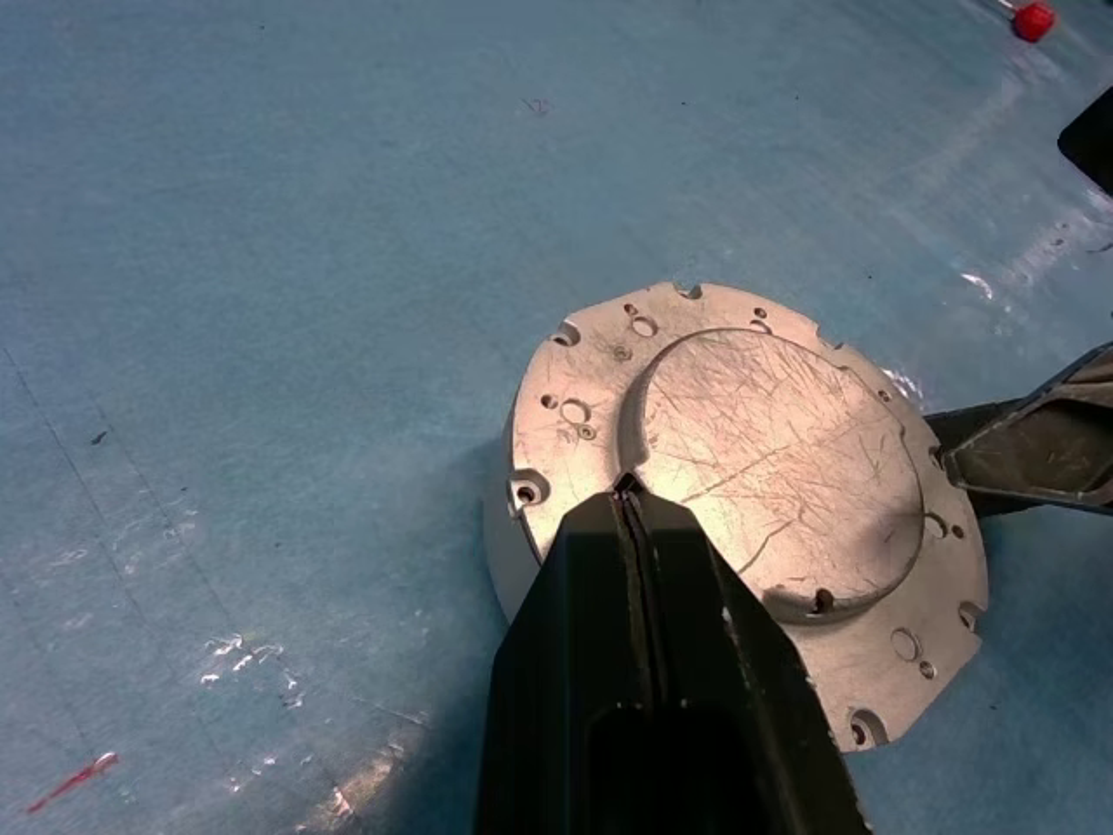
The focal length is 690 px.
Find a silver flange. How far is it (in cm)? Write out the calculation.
Pixel: (708, 392)
Edge pixels: (513, 408), (986, 597)
Apparent span = √((986 − 513)² + (597 − 408)²) = 509 px
Actual span ≈ 9.0 cm
Distance from the camera = focal length × actual span ÷ apparent span = 690 × 9.0 ÷ 509 = 12.2 cm
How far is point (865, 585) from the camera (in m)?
0.107
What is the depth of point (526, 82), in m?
0.267
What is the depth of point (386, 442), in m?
0.159
